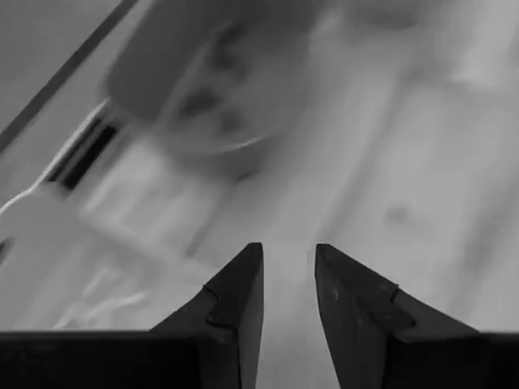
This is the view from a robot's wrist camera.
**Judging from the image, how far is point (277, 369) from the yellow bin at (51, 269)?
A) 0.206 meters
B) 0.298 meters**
A

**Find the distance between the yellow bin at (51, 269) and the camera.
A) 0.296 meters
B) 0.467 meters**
A

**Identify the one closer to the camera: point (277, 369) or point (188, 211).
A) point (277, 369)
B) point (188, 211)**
A

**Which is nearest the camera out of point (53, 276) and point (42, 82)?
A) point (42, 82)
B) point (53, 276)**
B

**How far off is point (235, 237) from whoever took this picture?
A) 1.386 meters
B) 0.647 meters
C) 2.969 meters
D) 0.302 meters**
D

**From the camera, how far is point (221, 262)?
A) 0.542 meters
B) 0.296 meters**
B

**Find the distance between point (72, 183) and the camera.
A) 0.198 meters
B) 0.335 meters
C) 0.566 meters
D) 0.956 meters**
B

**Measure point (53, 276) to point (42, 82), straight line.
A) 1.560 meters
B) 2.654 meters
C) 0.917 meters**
A

